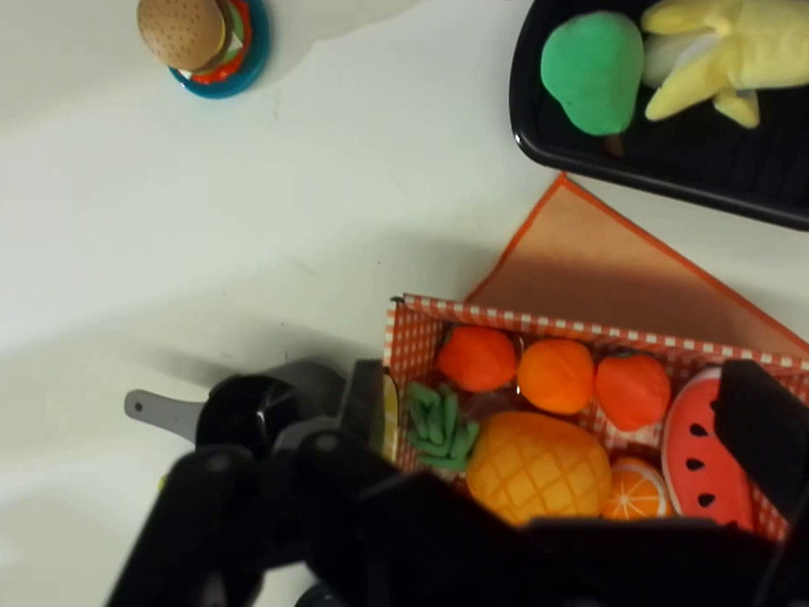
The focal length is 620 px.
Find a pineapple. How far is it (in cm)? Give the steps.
Location: (538, 467)
Endpoints: (467, 468), (610, 468)
Span in the image = 610 - 467 = 143 px
Actual span: about 9.6 cm
Distance from the camera = focal length * actual span / span in the image = 620 * 9.6 / 143 = 41.6 cm
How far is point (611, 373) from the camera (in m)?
0.427
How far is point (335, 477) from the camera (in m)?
0.106
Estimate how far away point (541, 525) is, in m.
0.095
